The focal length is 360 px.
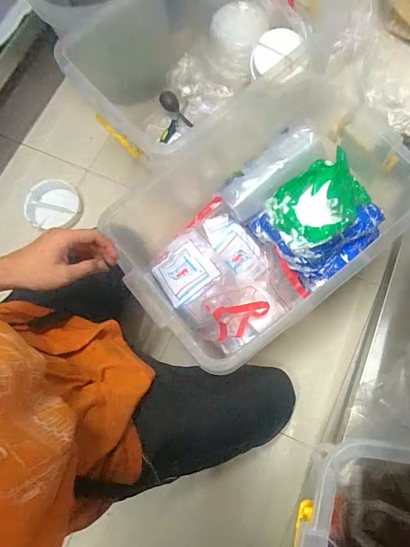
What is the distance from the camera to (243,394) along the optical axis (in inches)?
24.19

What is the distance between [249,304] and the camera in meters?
0.648

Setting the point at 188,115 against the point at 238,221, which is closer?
the point at 238,221

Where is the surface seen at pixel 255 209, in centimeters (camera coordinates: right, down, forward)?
(11.2, -12.7, 75.4)

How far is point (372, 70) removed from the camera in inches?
40.40

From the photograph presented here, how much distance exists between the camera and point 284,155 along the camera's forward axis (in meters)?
0.727

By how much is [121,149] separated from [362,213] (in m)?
0.607

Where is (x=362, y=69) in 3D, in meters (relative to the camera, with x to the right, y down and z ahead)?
(0.456, -0.570, 1.026)

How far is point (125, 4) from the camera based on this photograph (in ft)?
3.013

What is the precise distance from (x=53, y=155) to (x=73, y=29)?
29.2 centimetres

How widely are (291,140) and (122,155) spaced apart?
1.445 feet

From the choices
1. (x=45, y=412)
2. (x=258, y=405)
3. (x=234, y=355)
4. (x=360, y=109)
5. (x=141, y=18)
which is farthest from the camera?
(x=141, y=18)

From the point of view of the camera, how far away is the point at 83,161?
3.332 ft

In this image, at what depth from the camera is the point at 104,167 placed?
997mm

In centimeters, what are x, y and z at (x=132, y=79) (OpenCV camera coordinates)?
(-17.2, -48.6, 101.6)

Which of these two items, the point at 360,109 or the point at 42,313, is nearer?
the point at 42,313

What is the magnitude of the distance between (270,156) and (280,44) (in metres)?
0.270

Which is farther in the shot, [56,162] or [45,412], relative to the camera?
[56,162]

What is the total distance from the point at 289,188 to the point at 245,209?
0.331 ft

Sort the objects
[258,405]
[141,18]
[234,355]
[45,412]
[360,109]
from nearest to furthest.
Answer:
[45,412], [234,355], [258,405], [360,109], [141,18]

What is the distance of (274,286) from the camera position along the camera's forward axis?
718 millimetres

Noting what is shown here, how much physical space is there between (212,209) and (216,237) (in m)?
0.065

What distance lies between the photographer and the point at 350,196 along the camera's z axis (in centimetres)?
72.7
